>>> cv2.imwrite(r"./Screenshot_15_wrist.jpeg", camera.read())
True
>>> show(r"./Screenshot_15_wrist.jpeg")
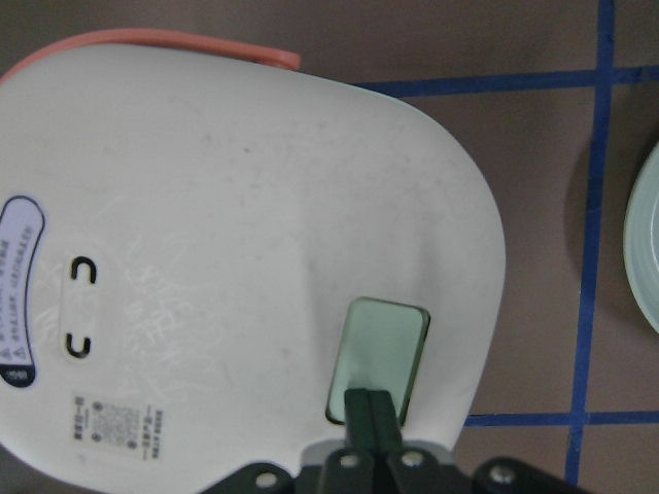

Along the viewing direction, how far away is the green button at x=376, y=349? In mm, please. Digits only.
147

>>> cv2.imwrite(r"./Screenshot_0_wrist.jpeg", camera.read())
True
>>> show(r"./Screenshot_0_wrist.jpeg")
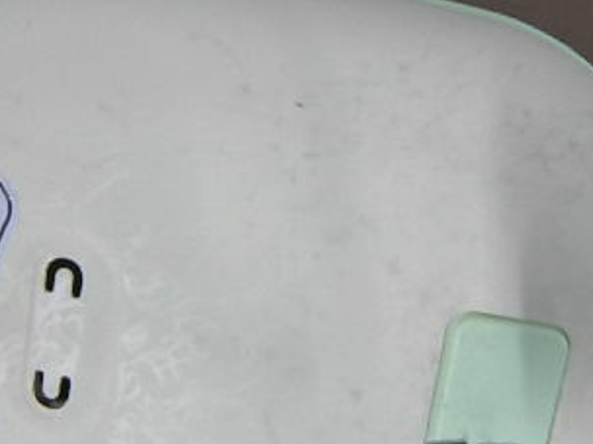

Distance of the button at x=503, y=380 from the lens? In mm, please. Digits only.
187

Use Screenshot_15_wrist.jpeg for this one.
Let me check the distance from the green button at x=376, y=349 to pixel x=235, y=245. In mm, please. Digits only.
54

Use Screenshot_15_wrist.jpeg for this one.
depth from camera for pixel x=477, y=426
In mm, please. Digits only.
357

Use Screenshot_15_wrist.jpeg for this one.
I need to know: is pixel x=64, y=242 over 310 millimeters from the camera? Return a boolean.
False

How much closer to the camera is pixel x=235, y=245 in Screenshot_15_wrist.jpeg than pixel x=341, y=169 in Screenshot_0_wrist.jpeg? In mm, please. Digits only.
42

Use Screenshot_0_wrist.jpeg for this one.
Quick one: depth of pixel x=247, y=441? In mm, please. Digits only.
200

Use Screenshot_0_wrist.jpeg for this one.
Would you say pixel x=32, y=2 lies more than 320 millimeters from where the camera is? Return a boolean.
False

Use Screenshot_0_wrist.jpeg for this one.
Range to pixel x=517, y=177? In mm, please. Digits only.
179

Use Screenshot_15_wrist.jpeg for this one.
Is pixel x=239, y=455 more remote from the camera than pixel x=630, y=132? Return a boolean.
False

